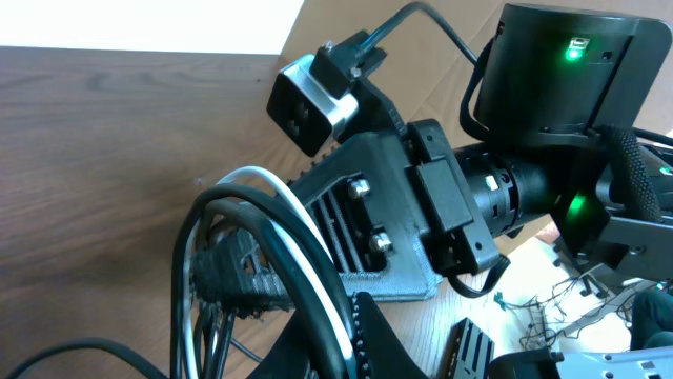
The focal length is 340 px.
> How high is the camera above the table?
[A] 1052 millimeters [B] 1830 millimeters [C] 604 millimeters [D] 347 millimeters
[D] 347 millimeters
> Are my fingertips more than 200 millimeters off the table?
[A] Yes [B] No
[A] Yes
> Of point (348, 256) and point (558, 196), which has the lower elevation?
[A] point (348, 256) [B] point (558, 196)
[A] point (348, 256)
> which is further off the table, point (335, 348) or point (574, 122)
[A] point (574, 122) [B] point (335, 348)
[A] point (574, 122)
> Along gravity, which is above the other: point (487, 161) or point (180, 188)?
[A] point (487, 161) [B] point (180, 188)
[A] point (487, 161)
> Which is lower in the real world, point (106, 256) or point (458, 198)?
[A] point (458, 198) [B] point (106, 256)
[B] point (106, 256)
